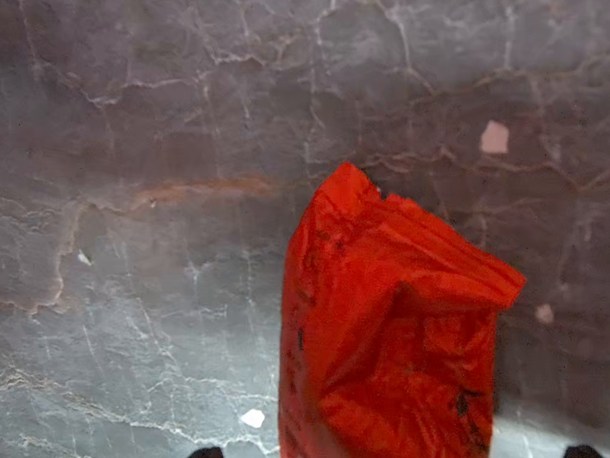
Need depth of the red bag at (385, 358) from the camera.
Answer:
91 mm
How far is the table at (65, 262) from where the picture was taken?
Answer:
165 mm
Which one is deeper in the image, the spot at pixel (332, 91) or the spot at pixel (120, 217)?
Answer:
the spot at pixel (120, 217)
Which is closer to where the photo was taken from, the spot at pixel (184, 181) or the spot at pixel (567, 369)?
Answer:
the spot at pixel (567, 369)
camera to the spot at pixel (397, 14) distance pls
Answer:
96 mm
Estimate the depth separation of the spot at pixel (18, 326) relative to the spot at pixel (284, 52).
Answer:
74 mm
